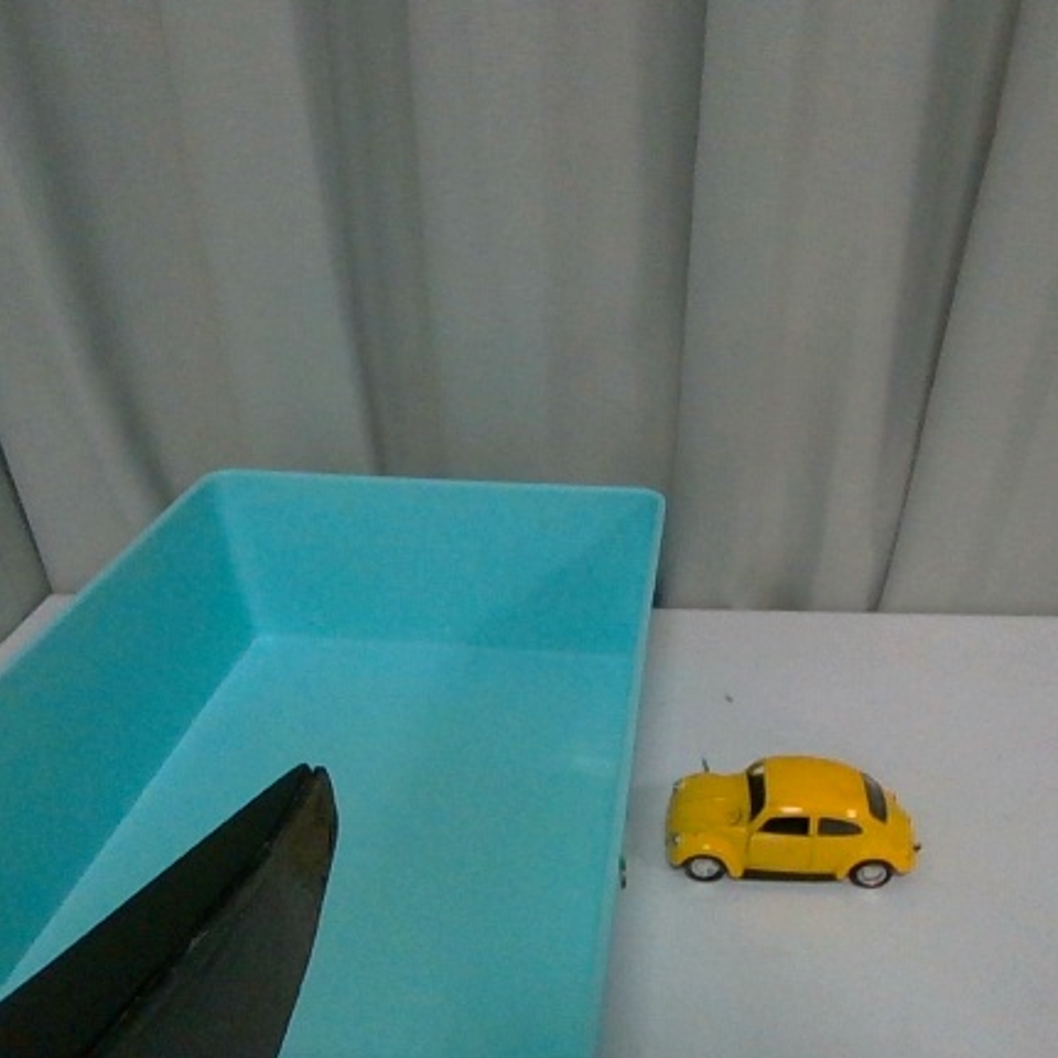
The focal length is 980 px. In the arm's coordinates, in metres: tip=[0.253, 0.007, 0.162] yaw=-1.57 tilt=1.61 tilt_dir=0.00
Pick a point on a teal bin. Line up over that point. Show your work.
Teal bin: pixel (430, 494)
Going straight down, the gripper lands: below the picture
Error right in the picture ~ -0.102 m
Error up in the picture ~ 0.380 m
Picture right, in the arm's axes = (cos(yaw), sin(yaw)) = (cos(-1.57), sin(-1.57)) = (0.001, -1.000)
Picture up, in the arm's axes = (-sin(yaw), cos(yaw)) = (1.000, 0.001)
Move = error right * picture right + error up * picture up = -0.102 * (0.001, -1.000) + 0.380 * (1.000, 0.001) = (0.380, 0.102) m
Goal = tip + move = (0.253, 0.007) + (0.380, 0.102) = (0.633, 0.109) m
Distance to move = sqrt(0.380**2 + 0.102**2) = 0.393 m
Lined up already (within 0.02 m)? 0.393 >= 0.02, so no
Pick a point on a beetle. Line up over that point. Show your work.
Beetle: pixel (794, 821)
Going straight down, the gripper lands: below the picture
Error right in the picture ~ 0.066 m
Error up in the picture ~ 0.225 m
Picture right, in the arm's axes = (cos(yaw), sin(yaw)) = (cos(-1.57), sin(-1.57)) = (0.001, -1.000)
Picture up, in the arm's axes = (-sin(yaw), cos(yaw)) = (1.000, 0.001)
Move = error right * picture right + error up * picture up = 0.066 * (0.001, -1.000) + 0.225 * (1.000, 0.001) = (0.225, -0.066) m
Goal = tip + move = (0.253, 0.007) + (0.225, -0.066) = (0.478, -0.059) m
Distance to move = sqrt(0.225**2 + (-0.066)**2) = 0.234 m
Lined up already (within 0.02 m)? 0.234 >= 0.02, so no
